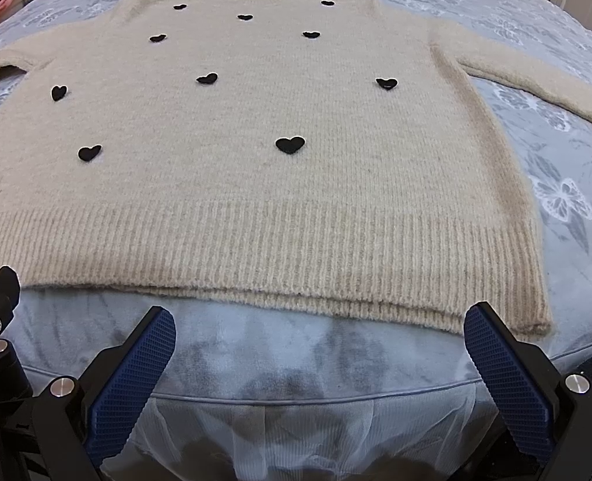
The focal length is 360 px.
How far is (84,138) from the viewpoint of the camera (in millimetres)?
245

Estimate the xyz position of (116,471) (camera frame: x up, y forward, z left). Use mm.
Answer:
(-132, 155, 103)

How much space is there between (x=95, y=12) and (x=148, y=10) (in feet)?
0.52

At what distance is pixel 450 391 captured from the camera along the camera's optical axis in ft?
0.54

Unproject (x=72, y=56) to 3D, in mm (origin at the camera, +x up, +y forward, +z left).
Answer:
(214, 334, 277)

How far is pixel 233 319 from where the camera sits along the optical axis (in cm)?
18.1

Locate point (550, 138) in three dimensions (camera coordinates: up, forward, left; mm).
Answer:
(99, 290, -257)

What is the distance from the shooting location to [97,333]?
0.17 m

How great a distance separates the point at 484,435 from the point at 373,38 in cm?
40.3

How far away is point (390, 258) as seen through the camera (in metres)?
0.19

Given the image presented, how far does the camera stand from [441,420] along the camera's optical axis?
6.51 inches

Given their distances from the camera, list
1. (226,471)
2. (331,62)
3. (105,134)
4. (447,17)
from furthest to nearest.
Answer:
(447,17), (331,62), (105,134), (226,471)

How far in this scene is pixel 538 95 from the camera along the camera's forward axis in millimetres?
340

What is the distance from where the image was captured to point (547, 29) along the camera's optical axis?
578 millimetres

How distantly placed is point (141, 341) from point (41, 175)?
0.21 metres

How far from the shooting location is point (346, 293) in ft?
0.58

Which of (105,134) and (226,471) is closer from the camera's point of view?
(226,471)

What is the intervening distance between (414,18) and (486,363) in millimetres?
505

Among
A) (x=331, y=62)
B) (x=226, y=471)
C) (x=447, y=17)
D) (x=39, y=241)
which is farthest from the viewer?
(x=447, y=17)

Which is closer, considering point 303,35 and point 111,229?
point 111,229

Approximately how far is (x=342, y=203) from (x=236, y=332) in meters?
0.10

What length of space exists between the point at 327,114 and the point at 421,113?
79 mm

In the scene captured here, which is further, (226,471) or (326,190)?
(326,190)
